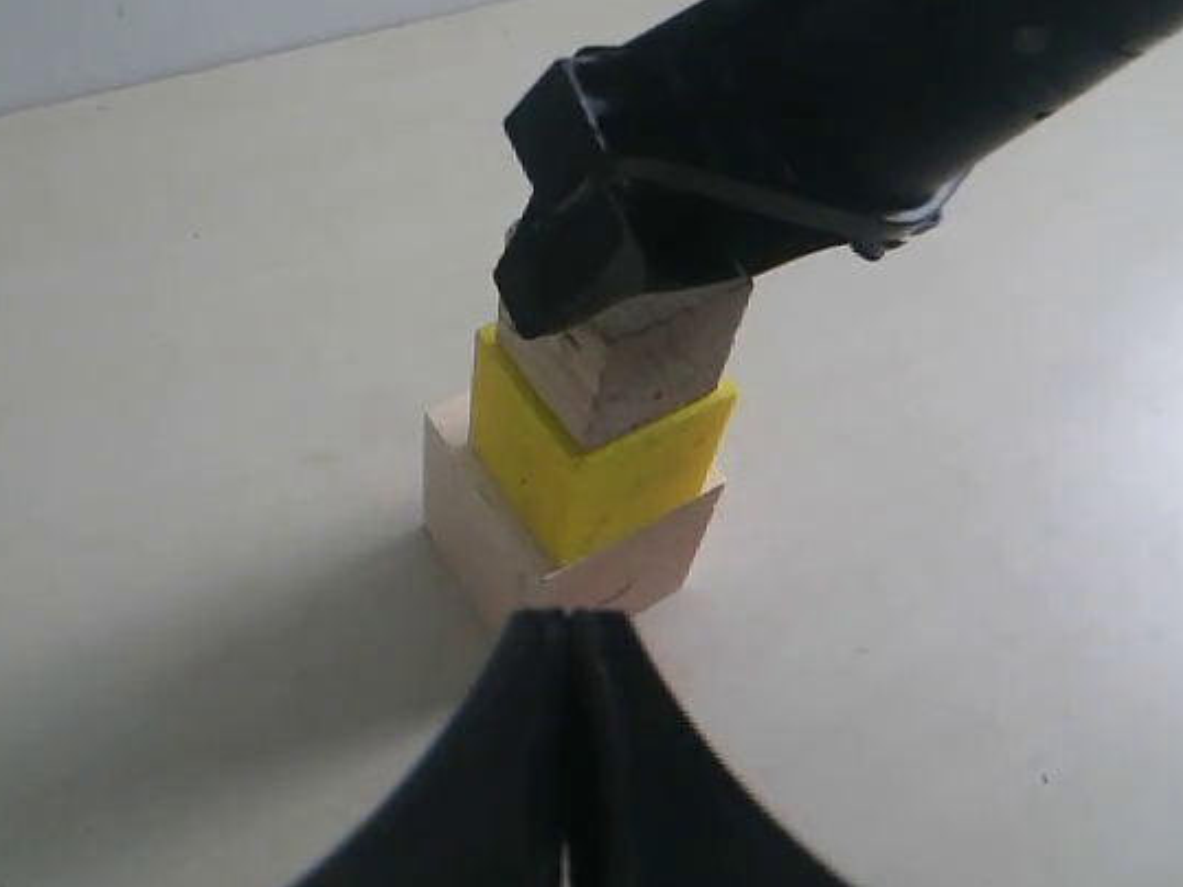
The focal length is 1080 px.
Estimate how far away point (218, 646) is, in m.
0.411
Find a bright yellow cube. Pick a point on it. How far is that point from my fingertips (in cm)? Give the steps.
Where the fingertips would meet: pixel (581, 691), depth ≈ 12.0 cm
Bright yellow cube: pixel (582, 501), depth ≈ 32.6 cm
Ahead = object depth − fingertip depth = 32.6 − 12.0 = 20.6 cm
Right of the fingertips ≈ 0.3 cm
Down from the fingertips ≈ -0.2 cm
Total distance = √(ahead² + right² + down²) = √(20.6² + 0.3² + (-0.2)²) = 20.6 cm
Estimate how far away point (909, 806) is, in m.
0.400
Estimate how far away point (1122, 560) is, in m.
0.476
